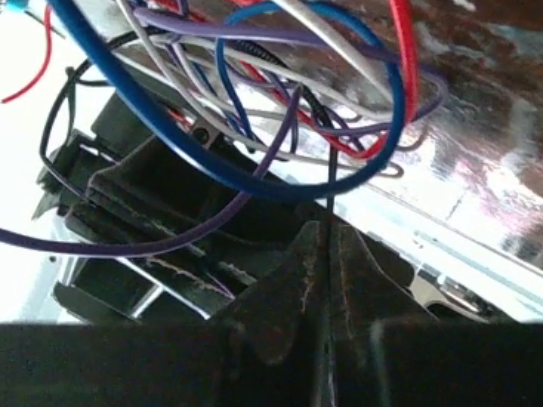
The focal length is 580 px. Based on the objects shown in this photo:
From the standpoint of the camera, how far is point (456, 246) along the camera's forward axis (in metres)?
0.292

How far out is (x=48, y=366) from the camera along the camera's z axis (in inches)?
1.36

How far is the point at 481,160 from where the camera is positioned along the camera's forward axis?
4.74 inches

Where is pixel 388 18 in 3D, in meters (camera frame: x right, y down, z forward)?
(0.016, -0.026, 0.078)

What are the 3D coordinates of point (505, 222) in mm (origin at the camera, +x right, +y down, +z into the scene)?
(72, 6, 172)

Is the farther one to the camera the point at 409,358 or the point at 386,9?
the point at 386,9

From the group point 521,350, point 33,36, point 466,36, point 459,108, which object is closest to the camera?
point 521,350

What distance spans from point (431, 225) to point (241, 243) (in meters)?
0.126

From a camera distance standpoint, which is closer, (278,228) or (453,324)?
(453,324)

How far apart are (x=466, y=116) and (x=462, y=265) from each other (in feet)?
0.855

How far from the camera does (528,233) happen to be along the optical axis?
6.53 inches

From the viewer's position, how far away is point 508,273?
0.921 ft

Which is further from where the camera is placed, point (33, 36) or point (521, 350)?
point (33, 36)

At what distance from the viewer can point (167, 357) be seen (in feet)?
0.112

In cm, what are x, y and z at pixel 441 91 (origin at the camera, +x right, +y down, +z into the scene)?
(2.8, -1.9, 9.2)

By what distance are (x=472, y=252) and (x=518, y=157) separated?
0.190 meters

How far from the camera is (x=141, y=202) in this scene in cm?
18.0

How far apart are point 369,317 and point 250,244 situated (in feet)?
0.352

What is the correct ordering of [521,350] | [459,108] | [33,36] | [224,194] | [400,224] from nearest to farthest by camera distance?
[521,350] < [459,108] < [224,194] < [400,224] < [33,36]

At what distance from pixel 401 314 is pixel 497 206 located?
0.087m

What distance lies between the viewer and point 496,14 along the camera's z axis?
0.059 meters

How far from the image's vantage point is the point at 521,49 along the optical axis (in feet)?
0.209

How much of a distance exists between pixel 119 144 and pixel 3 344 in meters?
0.502
